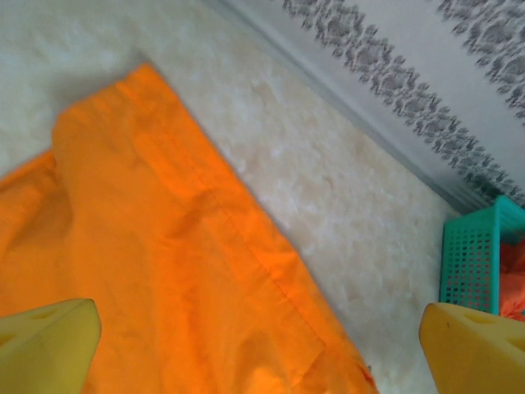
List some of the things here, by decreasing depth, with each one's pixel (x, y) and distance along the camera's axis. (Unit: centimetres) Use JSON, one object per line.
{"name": "orange cloth", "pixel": [512, 263], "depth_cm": 59.6}
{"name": "green plastic basket", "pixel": [470, 277], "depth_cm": 54.6}
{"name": "orange cloth", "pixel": [132, 210], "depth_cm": 30.4}

